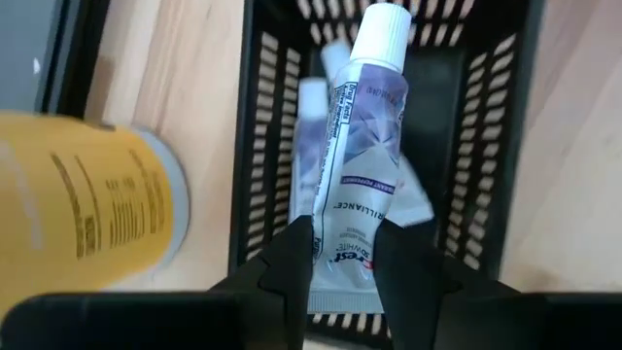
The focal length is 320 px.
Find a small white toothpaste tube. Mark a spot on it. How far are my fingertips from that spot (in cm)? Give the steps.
Where the fingertips would meet: at (342, 233), depth: about 11.0 cm
Small white toothpaste tube: at (360, 173), depth: about 10.3 cm
Ahead = object depth - fingertip depth = 10.3 - 11.0 = -0.7 cm
Right of the fingertips: about 0.5 cm
Down from the fingertips: about -2.1 cm
Total distance = sqrt(ahead^2 + right^2 + down^2) = sqrt((-0.7)^2 + 0.5^2 + (-2.1)^2) = 2.3 cm
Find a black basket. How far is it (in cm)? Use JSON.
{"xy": [473, 35], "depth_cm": 14.2}
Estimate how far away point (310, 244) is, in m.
0.098
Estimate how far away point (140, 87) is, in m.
0.215
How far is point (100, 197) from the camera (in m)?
0.148
